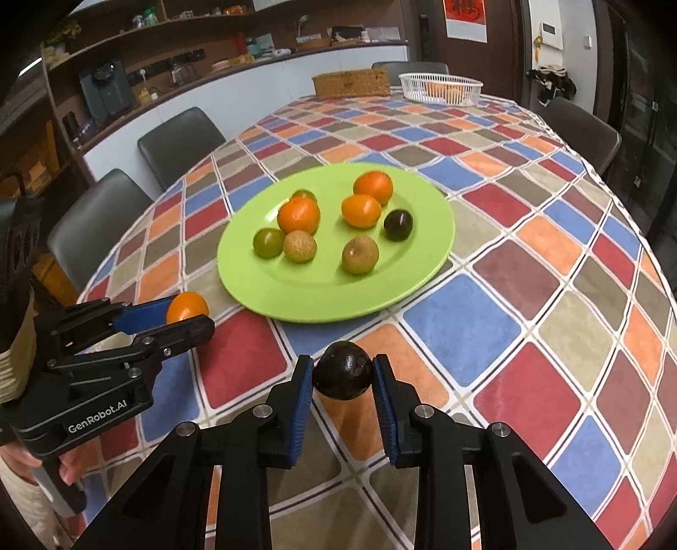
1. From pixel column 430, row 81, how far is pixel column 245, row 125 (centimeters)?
I'd say 113.6 centimeters.
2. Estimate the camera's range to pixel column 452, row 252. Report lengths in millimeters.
Pixel column 452, row 252 sits about 209 millimeters away.
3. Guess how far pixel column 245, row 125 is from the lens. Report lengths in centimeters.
It's 120.0 centimeters away.
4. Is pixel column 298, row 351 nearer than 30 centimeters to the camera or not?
Yes.
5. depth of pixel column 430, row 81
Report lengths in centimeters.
It's 48.6 centimeters away.
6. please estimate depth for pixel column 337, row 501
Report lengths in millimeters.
Close to 111 millimeters.
